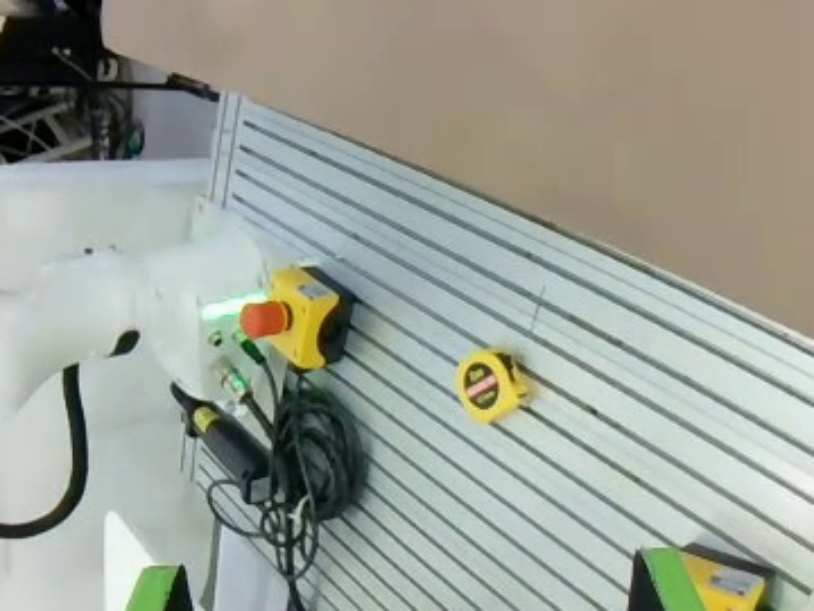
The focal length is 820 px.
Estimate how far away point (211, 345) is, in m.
0.879
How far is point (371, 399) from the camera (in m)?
0.830
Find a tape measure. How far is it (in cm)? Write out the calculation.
Position in the image: (491, 383)
Edges: (472, 352), (507, 415)
Span in the image = sqrt((507 - 472)^2 + (415 - 352)^2) = 72 px
Real span: about 6.0 cm
Depth = focal length * real span / span in the image = 820 * 6.0 / 72 = 68.3 cm
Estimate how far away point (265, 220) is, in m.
0.925
